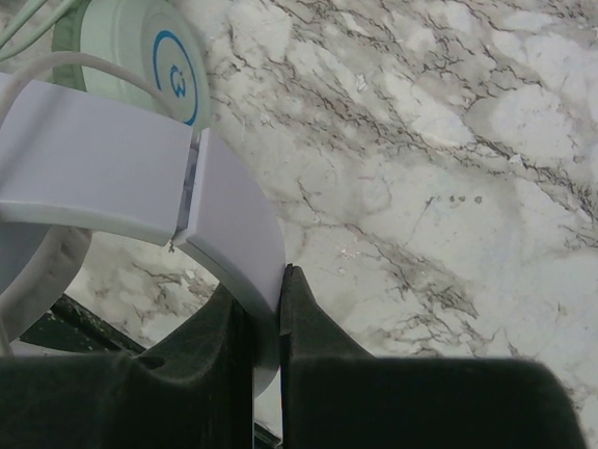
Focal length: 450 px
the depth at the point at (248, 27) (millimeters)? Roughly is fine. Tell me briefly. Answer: About 286mm from the camera.
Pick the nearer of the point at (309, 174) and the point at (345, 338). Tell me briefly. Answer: The point at (345, 338), by the look of it.
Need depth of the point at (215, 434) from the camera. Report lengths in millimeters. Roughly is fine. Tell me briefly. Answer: 57mm from the camera.
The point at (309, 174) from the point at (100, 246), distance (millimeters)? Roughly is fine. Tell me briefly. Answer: About 172mm, straight-line.
